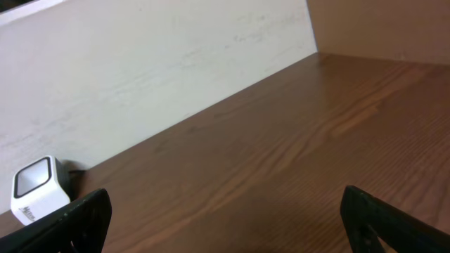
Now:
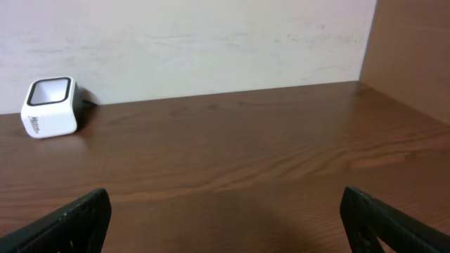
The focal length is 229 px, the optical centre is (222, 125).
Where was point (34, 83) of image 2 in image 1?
[16, 175]
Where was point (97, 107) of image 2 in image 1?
[86, 172]
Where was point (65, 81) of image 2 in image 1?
[45, 161]
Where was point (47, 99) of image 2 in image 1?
[33, 185]
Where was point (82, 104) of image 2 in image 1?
[69, 175]
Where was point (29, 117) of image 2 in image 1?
[20, 209]
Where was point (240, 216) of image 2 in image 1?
[242, 225]
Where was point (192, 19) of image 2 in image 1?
[141, 58]
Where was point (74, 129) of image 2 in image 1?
[69, 203]
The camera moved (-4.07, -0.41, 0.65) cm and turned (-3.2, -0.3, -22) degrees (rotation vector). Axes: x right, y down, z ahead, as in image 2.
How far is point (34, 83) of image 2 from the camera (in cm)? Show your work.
In image 1: (16, 175)
Lens distortion: small
With the camera's turn undone = (16, 175) rotated by (3.2, 0.3, 22) degrees = (17, 82)
Disparity in x = 17 − 34 = -17 px
Pixels from centre = 17 − 222 = -205 px
Depth = (focal length × move right − pixels from centre × move ahead) / disparity = (229 × (-4.07) − (-205) × 0.65) / (-17) = (-932.03 − (-133.25)) / (-17) = -798.78 / (-17) = 47.0 cm
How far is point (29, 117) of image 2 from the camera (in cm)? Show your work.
In image 1: (20, 209)
Lens distortion: small
With the camera's turn undone = (20, 209) rotated by (3.2, 0.3, 22) degrees = (10, 115)
Disparity in x = 10 − 29 = -19 px
Pixels from centre = 10 − 222 = -212 px
Depth = (focal length × move right − pixels from centre × move ahead) / disparity = (229 × (-4.07) − (-212) × 0.65) / (-19) = (-932.03 − (-137.8)) / (-19) = -794.23 / (-19) = 41.8 cm
